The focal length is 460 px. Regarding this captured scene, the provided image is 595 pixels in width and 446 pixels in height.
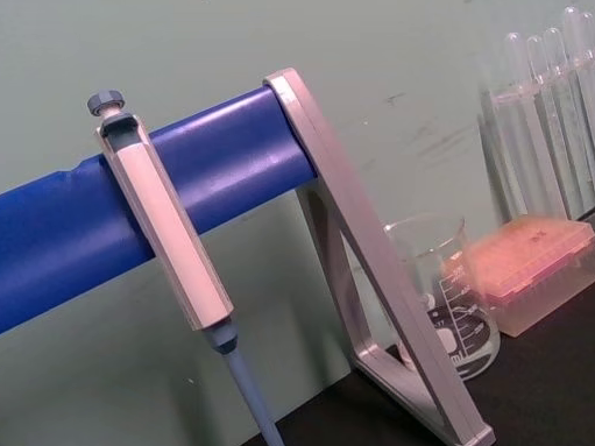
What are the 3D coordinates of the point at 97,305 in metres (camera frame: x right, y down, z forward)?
(-0.175, 0.072, 0.414)

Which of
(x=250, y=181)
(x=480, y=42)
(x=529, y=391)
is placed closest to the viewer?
(x=250, y=181)

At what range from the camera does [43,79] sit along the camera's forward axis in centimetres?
38.8

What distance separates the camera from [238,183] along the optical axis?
0.270m

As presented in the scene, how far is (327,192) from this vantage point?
0.986 ft

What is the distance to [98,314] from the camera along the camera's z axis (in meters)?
0.415

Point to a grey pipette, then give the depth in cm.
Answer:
(165,235), 24.2 cm

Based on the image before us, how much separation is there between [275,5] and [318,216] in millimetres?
215

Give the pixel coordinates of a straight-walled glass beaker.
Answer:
(450, 303)

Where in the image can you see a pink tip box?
(532, 266)

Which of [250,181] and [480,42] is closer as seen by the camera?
[250,181]

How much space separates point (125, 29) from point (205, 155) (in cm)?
21.4

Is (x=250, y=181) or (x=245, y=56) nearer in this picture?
(x=250, y=181)

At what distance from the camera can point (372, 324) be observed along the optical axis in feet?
1.562

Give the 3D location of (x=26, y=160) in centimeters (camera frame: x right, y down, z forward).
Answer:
(-22.5, -5.2, 39.0)

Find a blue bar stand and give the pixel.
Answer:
[20,246]

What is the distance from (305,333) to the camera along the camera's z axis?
491 millimetres

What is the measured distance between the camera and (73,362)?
1.359 feet

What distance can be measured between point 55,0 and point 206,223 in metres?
0.265

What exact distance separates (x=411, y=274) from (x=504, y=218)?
0.231 meters

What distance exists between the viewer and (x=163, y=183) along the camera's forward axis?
244mm
